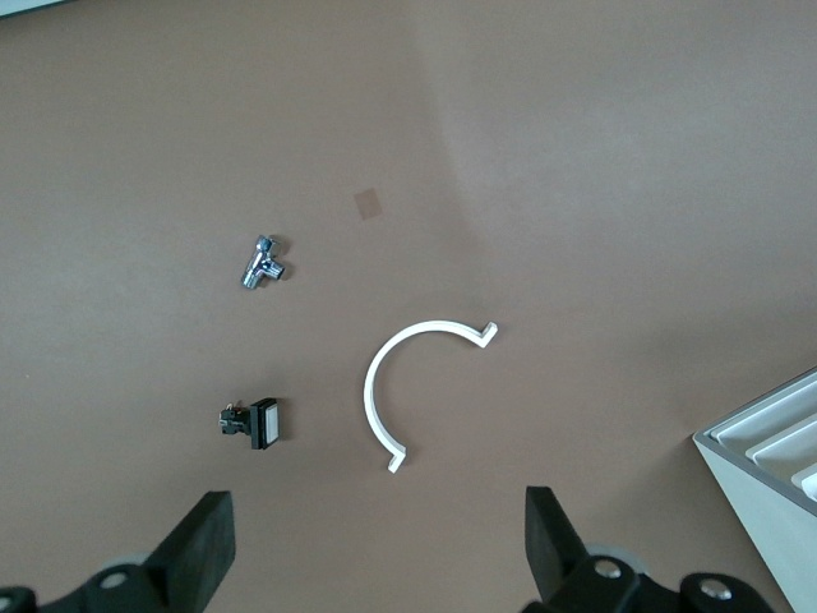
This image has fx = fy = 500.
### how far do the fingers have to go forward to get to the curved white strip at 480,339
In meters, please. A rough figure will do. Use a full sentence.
In the pointing direction, the distance still to close between the jaws and the curved white strip at 480,339 is 0.37 meters.

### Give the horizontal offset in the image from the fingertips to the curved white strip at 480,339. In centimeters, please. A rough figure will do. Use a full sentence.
To be in line with the curved white strip at 480,339, the fingertips should slide 8 centimeters to the right.

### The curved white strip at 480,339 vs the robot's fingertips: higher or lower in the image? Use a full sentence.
The curved white strip at 480,339 is higher in the image.

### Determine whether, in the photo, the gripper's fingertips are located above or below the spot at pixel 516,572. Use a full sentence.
The gripper's fingertips appear above the spot at pixel 516,572 in the photo.

